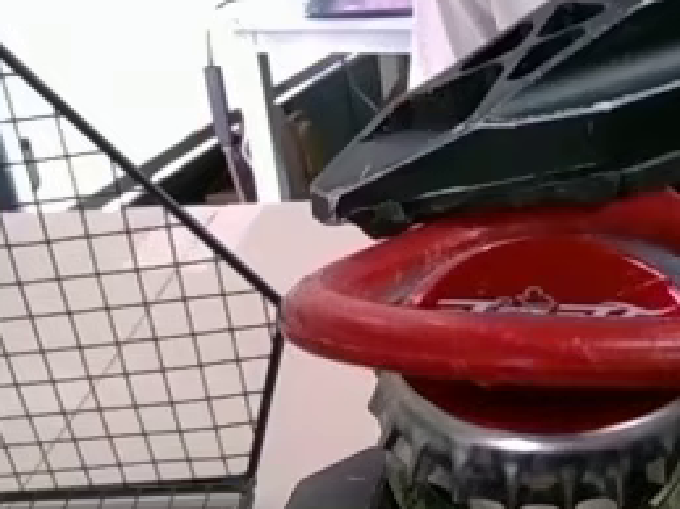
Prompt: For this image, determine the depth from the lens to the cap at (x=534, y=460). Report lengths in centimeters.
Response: 7 centimeters

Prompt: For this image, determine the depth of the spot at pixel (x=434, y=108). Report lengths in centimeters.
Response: 10 centimeters

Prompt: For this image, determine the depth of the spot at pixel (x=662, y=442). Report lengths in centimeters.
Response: 7 centimeters

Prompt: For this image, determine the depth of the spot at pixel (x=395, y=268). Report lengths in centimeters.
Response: 8 centimeters

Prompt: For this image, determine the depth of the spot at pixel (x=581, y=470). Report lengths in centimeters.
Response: 7 centimeters

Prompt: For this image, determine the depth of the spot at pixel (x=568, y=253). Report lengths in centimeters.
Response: 8 centimeters

